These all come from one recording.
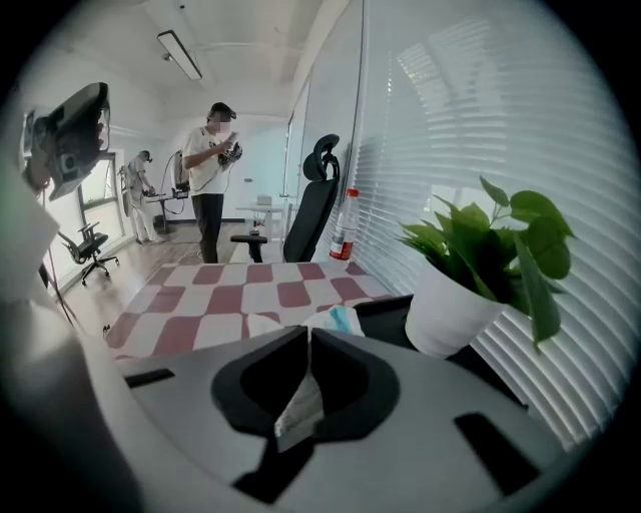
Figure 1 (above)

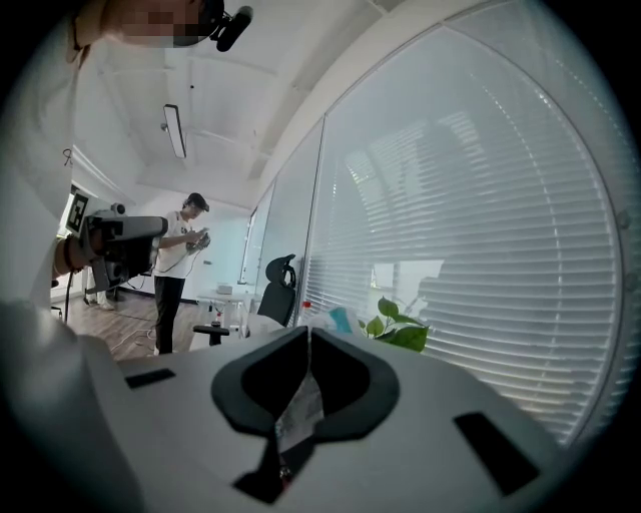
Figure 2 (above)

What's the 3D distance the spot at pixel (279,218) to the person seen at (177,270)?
1083 millimeters
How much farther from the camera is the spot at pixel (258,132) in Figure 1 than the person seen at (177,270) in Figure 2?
1594 millimeters
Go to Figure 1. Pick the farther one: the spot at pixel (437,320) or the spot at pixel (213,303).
The spot at pixel (213,303)
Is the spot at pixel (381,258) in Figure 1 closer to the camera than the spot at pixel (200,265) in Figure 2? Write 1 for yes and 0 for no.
1
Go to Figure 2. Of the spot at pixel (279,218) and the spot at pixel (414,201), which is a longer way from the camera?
The spot at pixel (279,218)
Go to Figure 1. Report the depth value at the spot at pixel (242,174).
2995 millimeters
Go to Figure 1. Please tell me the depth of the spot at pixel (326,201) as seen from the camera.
436 millimeters
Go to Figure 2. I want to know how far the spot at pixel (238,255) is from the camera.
3497 millimeters
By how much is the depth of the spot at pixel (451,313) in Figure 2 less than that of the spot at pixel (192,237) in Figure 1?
2068 millimeters
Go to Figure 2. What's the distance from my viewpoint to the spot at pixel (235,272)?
3435 millimeters
